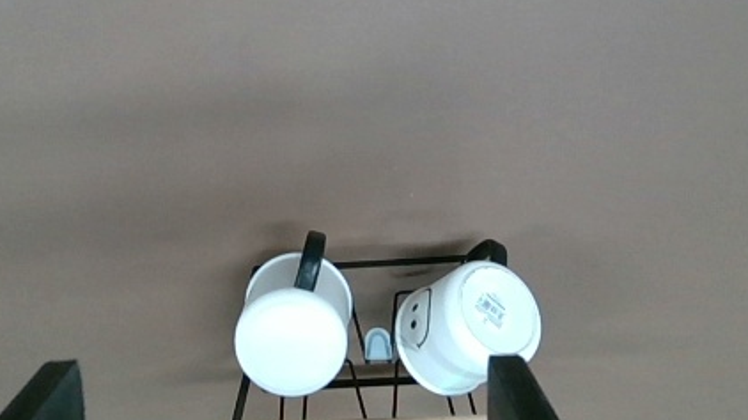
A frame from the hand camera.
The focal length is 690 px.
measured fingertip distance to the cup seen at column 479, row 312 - 390 mm.
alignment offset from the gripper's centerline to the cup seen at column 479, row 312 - 126 mm right and 129 mm down.
